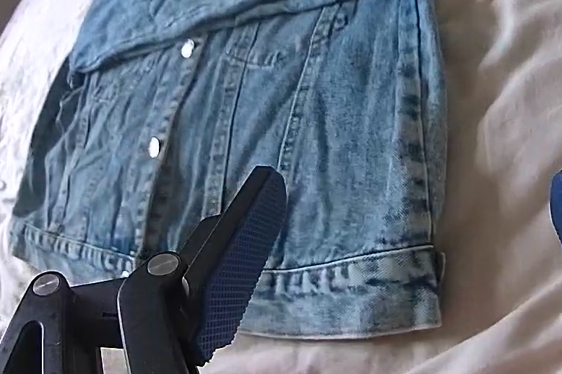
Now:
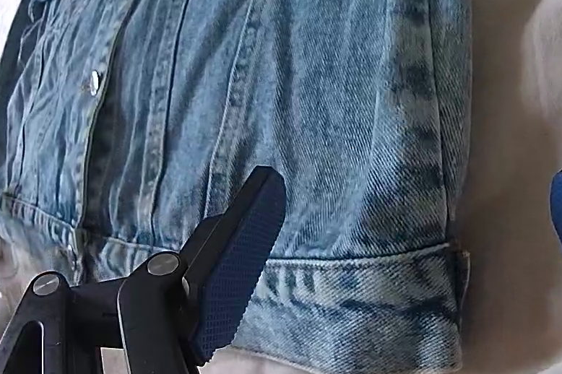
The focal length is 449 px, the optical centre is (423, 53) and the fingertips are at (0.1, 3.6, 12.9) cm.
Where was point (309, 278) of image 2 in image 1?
[345, 269]
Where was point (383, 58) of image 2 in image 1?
[393, 139]
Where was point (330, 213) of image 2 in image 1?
[356, 234]
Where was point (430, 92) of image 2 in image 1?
[422, 159]
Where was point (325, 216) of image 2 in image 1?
[353, 236]
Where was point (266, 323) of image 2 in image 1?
[307, 310]
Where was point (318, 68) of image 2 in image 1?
[347, 146]
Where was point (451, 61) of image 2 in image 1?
[434, 141]
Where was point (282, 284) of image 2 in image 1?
[323, 279]
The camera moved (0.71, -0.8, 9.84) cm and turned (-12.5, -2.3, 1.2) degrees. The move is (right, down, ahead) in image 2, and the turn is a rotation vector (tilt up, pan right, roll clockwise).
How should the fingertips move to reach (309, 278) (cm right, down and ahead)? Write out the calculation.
In image 1: (345, 269)
Lens distortion: noticeable, but triangulation still works here
Without the rotation = (345, 269) rotated by (12.5, 2.3, -1.2) degrees = (372, 159)
Disparity in y = 159 - 278 = -119 px
Pixels from centre = 159 - 53 = 106 px
Depth = (focal length * move down - pixels from centre * move ahead) / disparity = (449 * (-0.8) - 106 * 9.84) / (-119) = (-359.2 - 1043.04) / (-119) = -1402.24 / (-119) = 11.8 cm
Right of the camera: about -3.4 cm
Down from the camera: about 6.7 cm
From the fingertips = (right, down, depth) - fingertips = (-3.4, 6.7, 11.8) - (0.1, 3.6, 12.9) = (-3.5, 3.1, -1.1) cm
Between the fingers? no
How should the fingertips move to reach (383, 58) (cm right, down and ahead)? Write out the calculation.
In image 1: (393, 139)
Lens distortion: small
Without the rotation = (393, 139) rotated by (12.5, 2.3, -1.2) degrees = (412, 40)
Disparity in x = 412 - 383 = 29 px
Pixels from centre = 412 - 423 = -11 px
Depth = (focal length * move right - pixels from centre * move ahead) / disparity = (449 * 0.71 - (-11) * 9.84) / 29 = (318.79 - (-108.24)) / 29 = 427.03 / 29 = 14.7 cm
Right of the camera = (x - centre x) * depth / focal length = (383 - 423) * 14.7 / 449 = -1.3 cm
Down from the camera = (y - centre y) * depth / focal length = (58 - 53) * 14.7 / 449 = 0.2 cm
From the fingertips = (right, down, depth) - fingertips = (-1.3, 0.2, 14.7) - (0.1, 3.6, 12.9) = (-1.4, -3.4, 1.8) cm
Between the fingers? no
